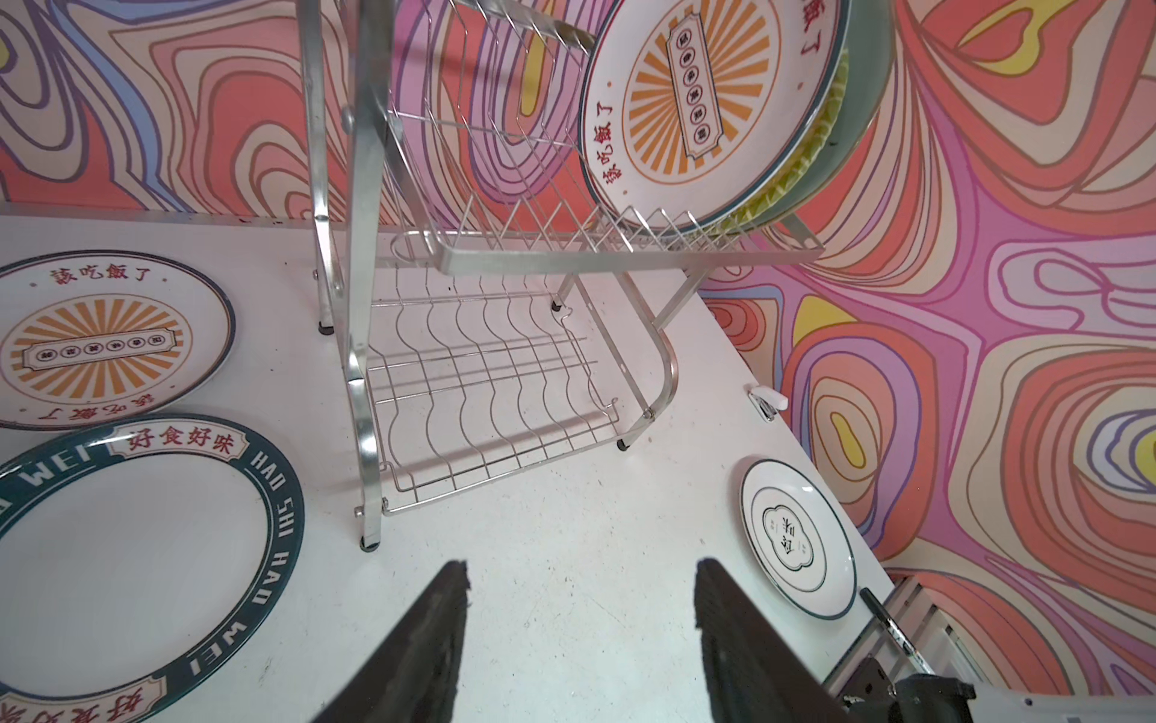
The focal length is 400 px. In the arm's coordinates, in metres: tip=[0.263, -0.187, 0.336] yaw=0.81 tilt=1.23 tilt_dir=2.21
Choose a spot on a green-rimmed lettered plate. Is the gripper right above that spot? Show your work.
Green-rimmed lettered plate: at (125, 564)
Going straight down, the gripper lands at: (395, 698)
Gap right in the picture ≈ -0.203 m
Gap up in the picture ≈ 0.067 m
Picture right, in the arm's axes = (cos(yaw), sin(yaw)) = (cos(0.81), sin(0.81)) = (0.689, 0.724)
Picture up, in the arm's axes = (-sin(yaw), cos(yaw)) = (-0.724, 0.689)
Move = gap right × picture right + gap up × picture up = -0.203 × (0.689, 0.724) + 0.067 × (-0.724, 0.689) = (-0.188, -0.101) m
Goal = tip + move = (0.263, -0.187) + (-0.188, -0.101) = (0.075, -0.288) m
Distance to move = √((-0.188)² + (-0.101)²) = 0.213 m
Lined up (within 0.02 m)? 0.213 ≥ 0.02, so no
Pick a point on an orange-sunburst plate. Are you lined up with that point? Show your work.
Orange-sunburst plate: at (689, 106)
Going straight down, the gripper lands at: (395, 698)
Gap right in the picture ≈ 0.074 m
Gap up in the picture ≈ 0.296 m
Picture right, in the arm's axes = (cos(yaw), sin(yaw)) = (cos(0.81), sin(0.81)) = (0.689, 0.724)
Picture up, in the arm's axes = (-sin(yaw), cos(yaw)) = (-0.724, 0.689)
Move = gap right × picture right + gap up × picture up = 0.074 × (0.689, 0.724) + 0.296 × (-0.724, 0.689) = (-0.163, 0.258) m
Goal = tip + move = (0.263, -0.187) + (-0.163, 0.258) = (0.100, 0.071) m
Distance to move = √((-0.163)² + 0.258²) = 0.305 m
Lined up (within 0.02 m)? 0.305 ≥ 0.02, so no
